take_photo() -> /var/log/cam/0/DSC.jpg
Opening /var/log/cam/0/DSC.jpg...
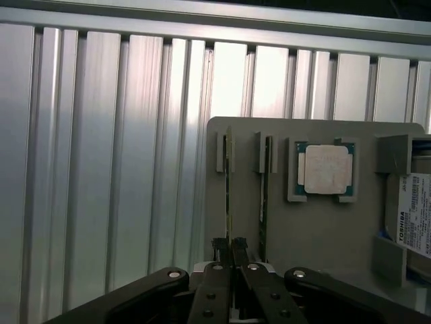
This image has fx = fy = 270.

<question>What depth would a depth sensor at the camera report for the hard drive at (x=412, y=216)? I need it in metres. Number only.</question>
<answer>0.209</answer>
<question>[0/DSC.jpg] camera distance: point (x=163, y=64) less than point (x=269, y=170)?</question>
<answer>No</answer>
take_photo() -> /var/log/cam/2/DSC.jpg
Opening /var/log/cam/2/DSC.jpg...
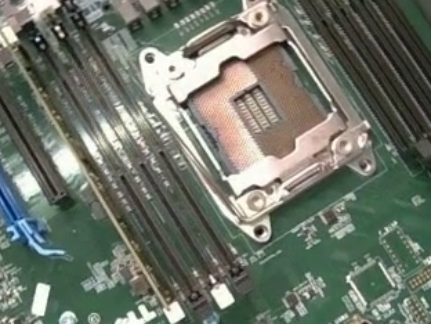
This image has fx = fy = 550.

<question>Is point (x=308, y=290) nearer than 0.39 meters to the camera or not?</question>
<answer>Yes</answer>
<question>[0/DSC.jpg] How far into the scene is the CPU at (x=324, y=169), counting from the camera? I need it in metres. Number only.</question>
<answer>0.233</answer>
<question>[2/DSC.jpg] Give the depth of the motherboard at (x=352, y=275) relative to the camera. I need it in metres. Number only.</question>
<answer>0.238</answer>
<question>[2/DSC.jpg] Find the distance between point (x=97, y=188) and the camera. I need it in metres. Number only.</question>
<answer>0.235</answer>
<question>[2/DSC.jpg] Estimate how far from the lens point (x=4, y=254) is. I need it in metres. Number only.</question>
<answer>0.240</answer>
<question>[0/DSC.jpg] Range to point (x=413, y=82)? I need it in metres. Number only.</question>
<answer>0.258</answer>
